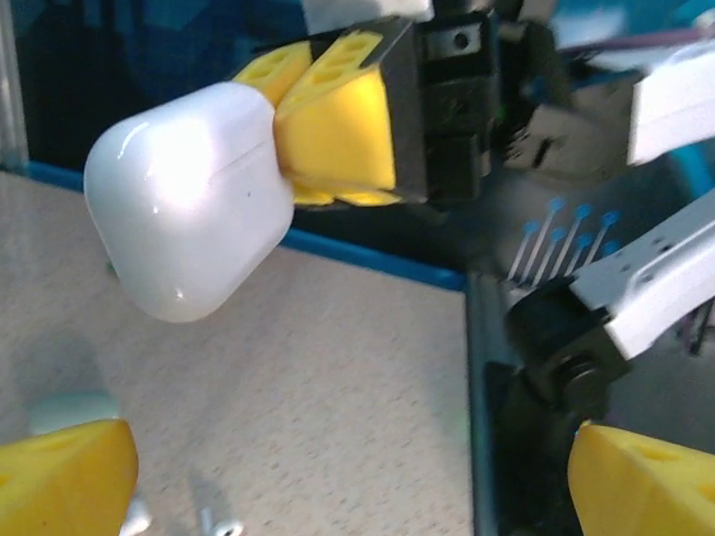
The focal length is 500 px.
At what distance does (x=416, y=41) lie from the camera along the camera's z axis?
0.175 meters

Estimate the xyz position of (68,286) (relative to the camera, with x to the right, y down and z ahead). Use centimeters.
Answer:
(-30.3, 1.9, 50.8)

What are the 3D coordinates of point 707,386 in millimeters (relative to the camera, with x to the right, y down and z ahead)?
(416, 140, 595)

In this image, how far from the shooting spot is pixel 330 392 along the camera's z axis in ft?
1.493

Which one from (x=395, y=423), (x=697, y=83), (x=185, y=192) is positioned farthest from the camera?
(x=395, y=423)

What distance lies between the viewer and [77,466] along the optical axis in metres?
0.073

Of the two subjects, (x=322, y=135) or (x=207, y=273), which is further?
(x=322, y=135)

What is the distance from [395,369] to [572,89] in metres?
0.322

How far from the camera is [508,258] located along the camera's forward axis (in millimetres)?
710

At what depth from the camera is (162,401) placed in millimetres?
406

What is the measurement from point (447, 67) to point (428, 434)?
0.335m

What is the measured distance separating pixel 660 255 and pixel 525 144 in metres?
0.171

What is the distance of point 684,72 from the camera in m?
0.267

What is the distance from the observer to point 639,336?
360 mm

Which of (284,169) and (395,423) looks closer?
(284,169)

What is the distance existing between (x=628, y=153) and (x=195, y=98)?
253 mm

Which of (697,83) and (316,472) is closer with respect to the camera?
(697,83)

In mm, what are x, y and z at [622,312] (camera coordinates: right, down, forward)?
(184, 31, 348)

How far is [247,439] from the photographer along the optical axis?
39.1 cm

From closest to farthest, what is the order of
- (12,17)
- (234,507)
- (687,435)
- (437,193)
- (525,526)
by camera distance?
(437,193) < (234,507) < (525,526) < (687,435) < (12,17)

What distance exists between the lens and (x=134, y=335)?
0.467 metres

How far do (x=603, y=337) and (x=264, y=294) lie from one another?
13.98 inches

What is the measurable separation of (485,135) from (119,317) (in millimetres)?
421
